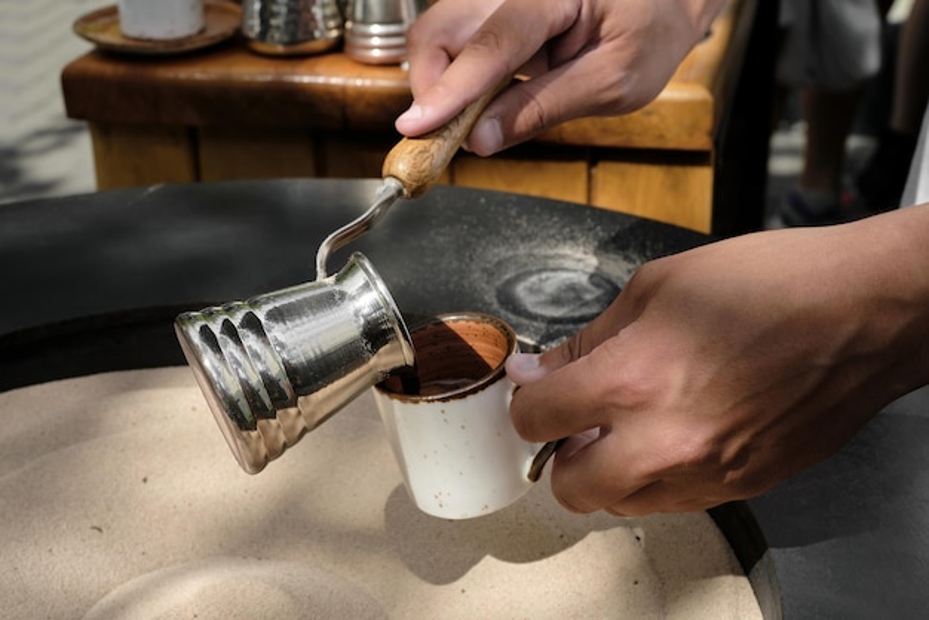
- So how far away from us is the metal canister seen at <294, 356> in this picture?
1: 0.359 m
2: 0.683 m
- 2
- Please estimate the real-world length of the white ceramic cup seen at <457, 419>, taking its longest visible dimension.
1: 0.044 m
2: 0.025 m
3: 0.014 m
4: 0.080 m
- 4
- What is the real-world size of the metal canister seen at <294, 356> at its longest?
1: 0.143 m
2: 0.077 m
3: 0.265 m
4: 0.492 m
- 2
